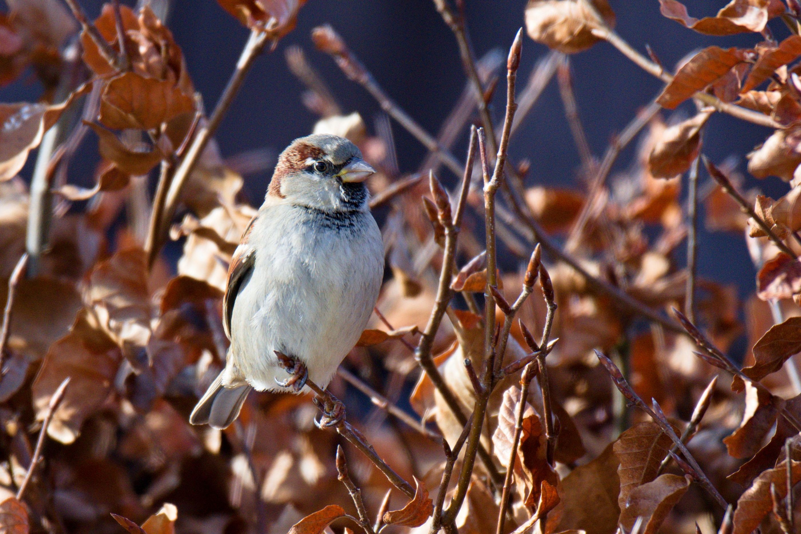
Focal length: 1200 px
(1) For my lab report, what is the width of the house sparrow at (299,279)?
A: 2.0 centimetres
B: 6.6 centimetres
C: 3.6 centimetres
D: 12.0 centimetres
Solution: B: 6.6 centimetres
